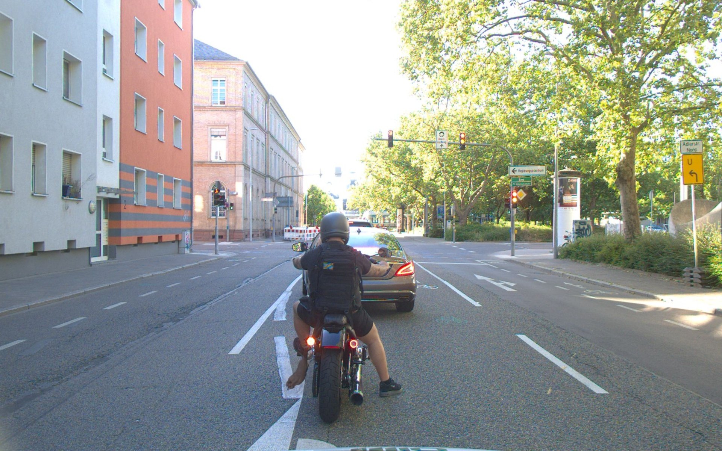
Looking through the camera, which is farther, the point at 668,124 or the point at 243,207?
the point at 243,207

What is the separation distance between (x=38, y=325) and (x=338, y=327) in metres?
7.08

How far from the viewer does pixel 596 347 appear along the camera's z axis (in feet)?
25.3

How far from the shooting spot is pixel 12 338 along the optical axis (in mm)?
8398

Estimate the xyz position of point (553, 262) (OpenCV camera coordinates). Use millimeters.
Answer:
(7477, 1544, 24313)

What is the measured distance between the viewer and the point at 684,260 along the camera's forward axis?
1635 cm

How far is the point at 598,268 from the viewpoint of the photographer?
20652 millimetres

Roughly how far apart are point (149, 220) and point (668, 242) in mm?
18975

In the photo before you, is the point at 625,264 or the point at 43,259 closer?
the point at 43,259

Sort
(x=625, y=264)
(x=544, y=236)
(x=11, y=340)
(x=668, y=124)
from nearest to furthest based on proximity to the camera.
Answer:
(x=11, y=340) < (x=625, y=264) < (x=668, y=124) < (x=544, y=236)

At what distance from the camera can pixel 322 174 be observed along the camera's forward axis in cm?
5192

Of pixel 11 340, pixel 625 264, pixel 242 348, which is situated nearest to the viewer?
pixel 242 348

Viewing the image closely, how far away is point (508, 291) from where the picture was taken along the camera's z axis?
14312 millimetres

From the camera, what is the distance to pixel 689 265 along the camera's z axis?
1607cm

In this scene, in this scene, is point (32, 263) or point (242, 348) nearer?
point (242, 348)

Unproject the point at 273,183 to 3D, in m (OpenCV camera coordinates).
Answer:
(-9.86, -3.90, 63.97)

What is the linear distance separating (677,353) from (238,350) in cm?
543

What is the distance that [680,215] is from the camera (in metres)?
18.3

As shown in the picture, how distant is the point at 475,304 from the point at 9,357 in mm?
7793

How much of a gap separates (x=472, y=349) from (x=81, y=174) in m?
15.4

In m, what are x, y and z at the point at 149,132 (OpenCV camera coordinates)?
(-8.88, -3.48, 24.78)

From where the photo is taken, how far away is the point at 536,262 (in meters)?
24.7

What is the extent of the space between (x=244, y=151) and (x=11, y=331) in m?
42.2
